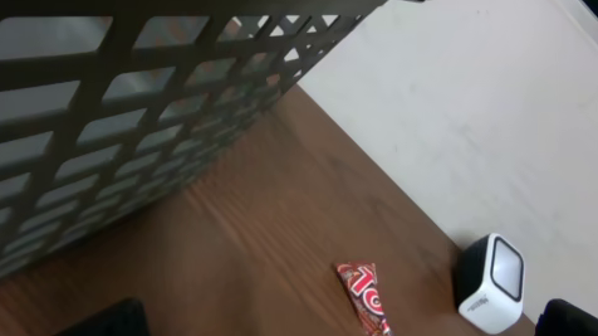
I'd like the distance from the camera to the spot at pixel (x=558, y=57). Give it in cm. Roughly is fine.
52
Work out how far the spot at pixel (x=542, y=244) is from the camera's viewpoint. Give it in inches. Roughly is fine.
25
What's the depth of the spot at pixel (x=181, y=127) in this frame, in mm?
204
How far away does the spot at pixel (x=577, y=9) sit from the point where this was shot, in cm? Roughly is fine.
51
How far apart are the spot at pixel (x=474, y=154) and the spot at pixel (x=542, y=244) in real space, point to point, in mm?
191
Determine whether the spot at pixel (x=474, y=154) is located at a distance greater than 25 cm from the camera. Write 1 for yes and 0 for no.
1
